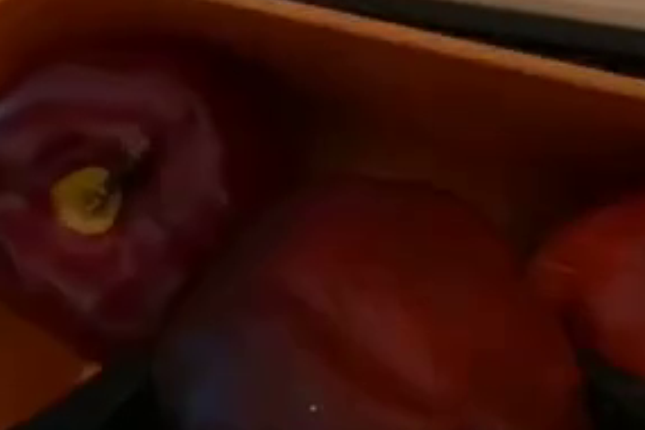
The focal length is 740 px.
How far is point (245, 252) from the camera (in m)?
0.097
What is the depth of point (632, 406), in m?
0.085
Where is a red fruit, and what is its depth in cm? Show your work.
Pixel: (130, 166)
Endpoints: (6, 301), (210, 55)
Span in the image = √((210 - 6)² + (301 - 55)²) = 320 px
True span ≈ 6.1 cm
Depth = focal length × true span / span in the image = 740 × 6.1 / 320 = 14.1 cm
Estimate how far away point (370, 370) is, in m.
0.081
